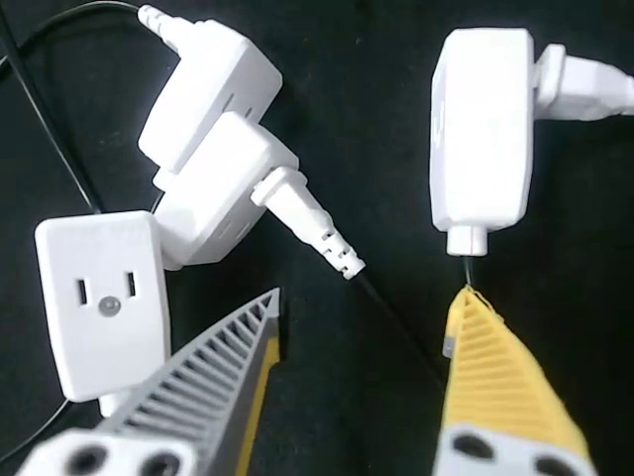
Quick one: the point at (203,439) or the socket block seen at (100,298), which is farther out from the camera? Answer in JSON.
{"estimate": "socket block seen at (100,298)"}
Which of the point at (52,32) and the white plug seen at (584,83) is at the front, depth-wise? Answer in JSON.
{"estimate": "white plug seen at (584,83)"}
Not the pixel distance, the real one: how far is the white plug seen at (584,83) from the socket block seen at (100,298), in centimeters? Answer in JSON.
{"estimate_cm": 13.4}
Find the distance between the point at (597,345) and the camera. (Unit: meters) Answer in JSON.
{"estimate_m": 0.120}
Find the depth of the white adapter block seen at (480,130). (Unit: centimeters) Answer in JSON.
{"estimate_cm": 10.7}
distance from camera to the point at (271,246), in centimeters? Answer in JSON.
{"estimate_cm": 15.6}
